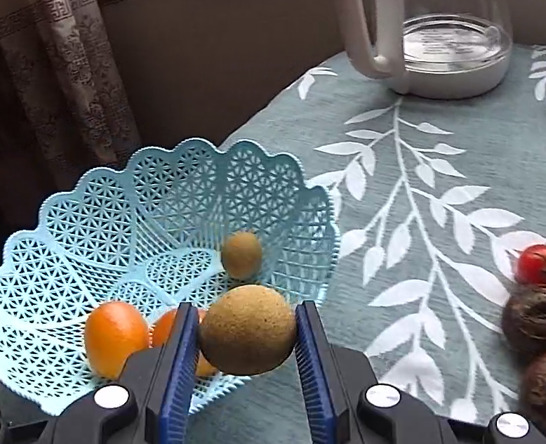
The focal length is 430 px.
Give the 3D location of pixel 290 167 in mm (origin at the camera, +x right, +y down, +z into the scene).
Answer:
(11, -34, 271)

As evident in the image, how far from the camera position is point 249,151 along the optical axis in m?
0.29

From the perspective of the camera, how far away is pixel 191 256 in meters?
0.30

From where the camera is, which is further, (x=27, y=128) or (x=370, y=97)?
(x=27, y=128)

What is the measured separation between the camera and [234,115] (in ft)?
2.88

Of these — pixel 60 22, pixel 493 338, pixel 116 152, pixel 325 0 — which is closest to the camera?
pixel 493 338

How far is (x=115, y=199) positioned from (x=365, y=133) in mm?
214

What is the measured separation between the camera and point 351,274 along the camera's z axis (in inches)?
10.28

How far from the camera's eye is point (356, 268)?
0.26 metres

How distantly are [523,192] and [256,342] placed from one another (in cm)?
24.6

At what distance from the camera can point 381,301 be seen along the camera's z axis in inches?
9.51

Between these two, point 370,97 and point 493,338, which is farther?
point 370,97

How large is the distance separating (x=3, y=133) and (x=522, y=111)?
1.39m

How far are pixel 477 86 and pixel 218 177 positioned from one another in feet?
0.88

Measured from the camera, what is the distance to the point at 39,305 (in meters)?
0.25

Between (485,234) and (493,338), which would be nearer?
(493,338)

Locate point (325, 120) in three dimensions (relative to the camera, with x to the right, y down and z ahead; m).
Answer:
(0.049, -0.093, 0.388)

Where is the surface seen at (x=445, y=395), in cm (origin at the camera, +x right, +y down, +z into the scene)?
(8.6, 8.6, 19.0)

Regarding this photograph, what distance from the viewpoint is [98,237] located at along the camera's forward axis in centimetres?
29.9

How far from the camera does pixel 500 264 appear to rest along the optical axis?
0.24m

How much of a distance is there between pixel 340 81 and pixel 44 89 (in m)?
0.82

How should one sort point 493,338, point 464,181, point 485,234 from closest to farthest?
point 493,338
point 485,234
point 464,181

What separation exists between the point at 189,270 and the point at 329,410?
0.22 meters
